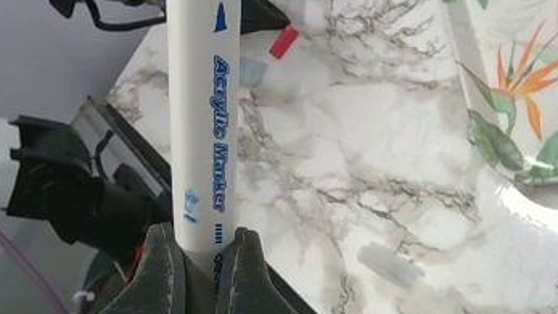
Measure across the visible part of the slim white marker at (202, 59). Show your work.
Physical size ≈ 1.2 cm
Opposite edges: (169, 59), (238, 59)
Apparent size = 238 − 169 = 69 px
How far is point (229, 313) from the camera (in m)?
0.09
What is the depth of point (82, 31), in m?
0.80
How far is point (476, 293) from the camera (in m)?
0.35
